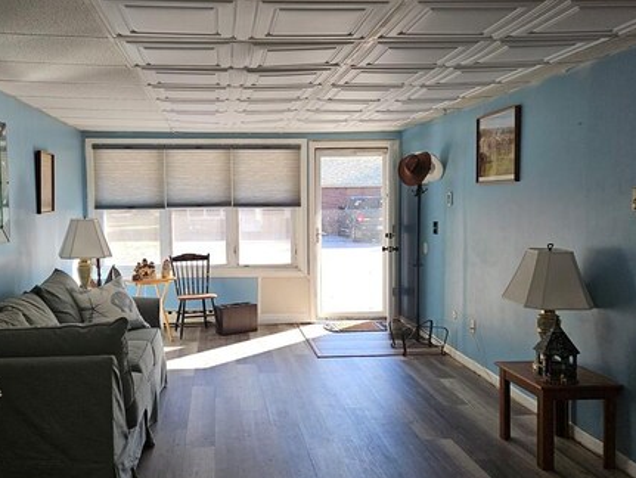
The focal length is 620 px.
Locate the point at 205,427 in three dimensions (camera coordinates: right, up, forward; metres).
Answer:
(-0.76, -1.28, 4.15)

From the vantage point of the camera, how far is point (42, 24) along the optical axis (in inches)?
103

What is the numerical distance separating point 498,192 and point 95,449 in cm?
365

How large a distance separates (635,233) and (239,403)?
288 cm

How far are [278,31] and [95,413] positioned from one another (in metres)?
1.96

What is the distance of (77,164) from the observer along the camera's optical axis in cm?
684

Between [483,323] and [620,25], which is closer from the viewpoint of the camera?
[620,25]

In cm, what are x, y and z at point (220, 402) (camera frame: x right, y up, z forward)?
(-75, -124, 466)

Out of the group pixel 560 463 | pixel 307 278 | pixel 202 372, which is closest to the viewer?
pixel 560 463

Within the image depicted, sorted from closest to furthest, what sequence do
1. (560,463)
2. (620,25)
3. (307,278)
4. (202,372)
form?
(620,25) → (560,463) → (202,372) → (307,278)

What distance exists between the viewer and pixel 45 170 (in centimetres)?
526

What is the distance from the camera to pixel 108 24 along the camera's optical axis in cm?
265

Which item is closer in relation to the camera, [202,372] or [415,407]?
[415,407]

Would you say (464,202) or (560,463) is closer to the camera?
(560,463)

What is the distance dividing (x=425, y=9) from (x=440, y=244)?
13.2ft

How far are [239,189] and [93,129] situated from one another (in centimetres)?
182

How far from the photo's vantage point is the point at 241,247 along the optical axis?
7.57 m

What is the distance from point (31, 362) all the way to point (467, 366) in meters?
4.05

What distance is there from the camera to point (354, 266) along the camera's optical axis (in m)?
7.83

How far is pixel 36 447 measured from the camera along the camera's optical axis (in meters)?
2.74

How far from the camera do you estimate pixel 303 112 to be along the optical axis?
561cm

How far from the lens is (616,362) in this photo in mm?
3686

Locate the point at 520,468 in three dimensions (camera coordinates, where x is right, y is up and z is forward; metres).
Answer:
(1.14, -1.30, 3.61)
